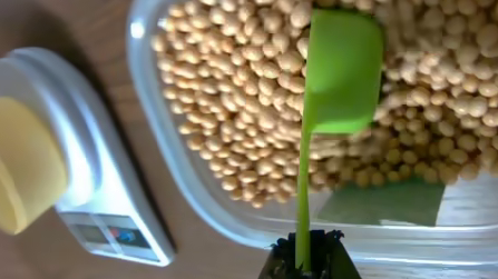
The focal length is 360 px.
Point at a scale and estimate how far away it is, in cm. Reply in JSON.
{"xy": [105, 211], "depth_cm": 33.7}
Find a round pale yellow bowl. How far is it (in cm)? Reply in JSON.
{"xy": [1, 149], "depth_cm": 25.5}
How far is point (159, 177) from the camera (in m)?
0.31
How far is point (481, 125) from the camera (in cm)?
11.7
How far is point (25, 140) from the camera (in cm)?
27.1
